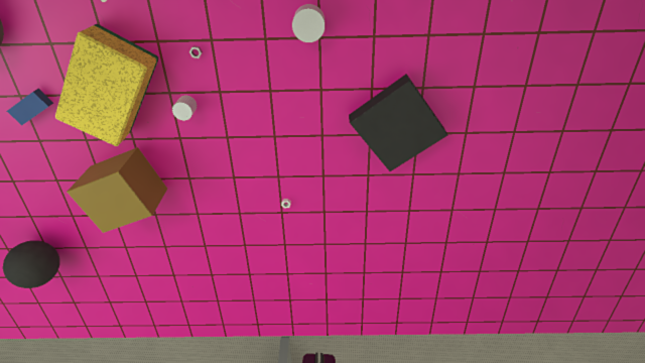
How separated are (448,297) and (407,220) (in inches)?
5.98

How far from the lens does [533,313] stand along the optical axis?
23.16 inches

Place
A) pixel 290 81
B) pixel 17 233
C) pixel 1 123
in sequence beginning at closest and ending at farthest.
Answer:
pixel 290 81 < pixel 1 123 < pixel 17 233

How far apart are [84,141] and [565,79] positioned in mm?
495

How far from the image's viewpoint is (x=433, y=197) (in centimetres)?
48.2

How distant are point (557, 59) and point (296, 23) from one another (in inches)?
9.79

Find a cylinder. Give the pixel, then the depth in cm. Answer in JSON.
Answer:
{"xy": [308, 23], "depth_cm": 35.9}

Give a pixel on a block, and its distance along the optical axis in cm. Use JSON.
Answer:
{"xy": [119, 191], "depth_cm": 41.7}

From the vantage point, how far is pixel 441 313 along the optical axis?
589 millimetres

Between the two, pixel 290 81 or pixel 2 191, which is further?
pixel 2 191

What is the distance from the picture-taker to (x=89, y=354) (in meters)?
1.819

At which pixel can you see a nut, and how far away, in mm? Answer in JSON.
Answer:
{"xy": [194, 54], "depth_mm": 392}

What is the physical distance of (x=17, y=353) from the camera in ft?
5.964

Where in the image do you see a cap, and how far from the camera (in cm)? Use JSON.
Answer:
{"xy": [184, 108], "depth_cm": 40.4}

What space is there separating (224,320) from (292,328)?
0.326 feet

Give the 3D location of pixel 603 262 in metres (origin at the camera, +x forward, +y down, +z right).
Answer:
(0.536, 0.104, 0.360)

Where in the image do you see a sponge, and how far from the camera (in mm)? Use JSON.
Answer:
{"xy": [105, 84], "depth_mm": 375}

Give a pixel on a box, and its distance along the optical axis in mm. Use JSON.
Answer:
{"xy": [397, 123], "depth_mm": 409}

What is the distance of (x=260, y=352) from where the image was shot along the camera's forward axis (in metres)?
1.805

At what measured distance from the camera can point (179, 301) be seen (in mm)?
580

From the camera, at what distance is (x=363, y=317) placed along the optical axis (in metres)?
0.595

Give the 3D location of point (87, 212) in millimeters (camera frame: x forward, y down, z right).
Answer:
(432, 32, -243)

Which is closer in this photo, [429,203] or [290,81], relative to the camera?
[290,81]
